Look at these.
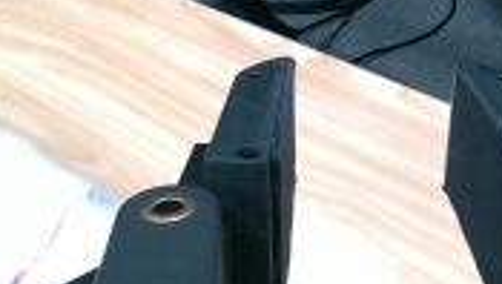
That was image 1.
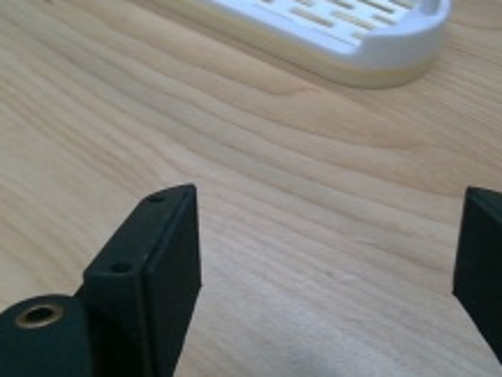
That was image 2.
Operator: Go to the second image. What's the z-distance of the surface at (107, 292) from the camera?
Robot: 71 mm.
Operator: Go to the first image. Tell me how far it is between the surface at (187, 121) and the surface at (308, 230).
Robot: roughly 119 mm
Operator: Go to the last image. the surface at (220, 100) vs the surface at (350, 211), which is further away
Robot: The surface at (220, 100) is deeper.
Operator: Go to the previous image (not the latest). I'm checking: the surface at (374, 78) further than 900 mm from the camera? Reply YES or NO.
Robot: NO
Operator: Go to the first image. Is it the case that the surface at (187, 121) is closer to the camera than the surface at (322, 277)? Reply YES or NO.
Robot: NO
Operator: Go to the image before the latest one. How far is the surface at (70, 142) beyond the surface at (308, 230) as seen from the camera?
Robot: Around 63 mm deeper.
